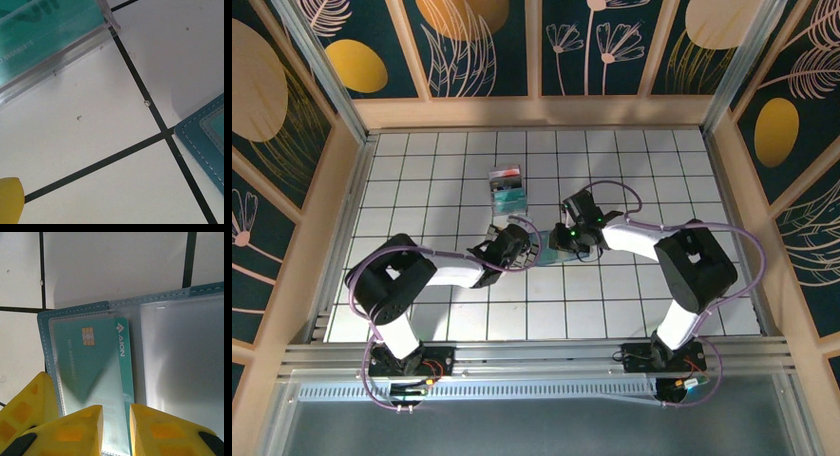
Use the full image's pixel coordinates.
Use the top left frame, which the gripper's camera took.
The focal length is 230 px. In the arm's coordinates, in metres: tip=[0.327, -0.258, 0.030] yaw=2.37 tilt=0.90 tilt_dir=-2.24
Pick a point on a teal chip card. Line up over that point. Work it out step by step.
Teal chip card: pixel (11, 8)
Where the gripper would land: (140, 194)
Gap right in the picture ≈ -0.069 m
Gap up in the picture ≈ 0.096 m
Picture right, in the arm's axes = (cos(yaw), sin(yaw)) = (cos(2.37), sin(2.37)) = (-0.717, 0.697)
Picture up, in the arm's axes = (-sin(yaw), cos(yaw)) = (-0.697, -0.717)
Move = gap right · picture right + gap up · picture up = -0.069 · (-0.717, 0.697) + 0.096 · (-0.697, -0.717) = (-0.017, -0.117) m
New position = tip + move = (0.327, -0.258) + (-0.017, -0.117) = (0.310, -0.375) m
Length of the move = √((-0.017)² + (-0.117)²) = 0.118 m
Lined up before the move (within 0.02 m)? 0.118 ≥ 0.02, so no
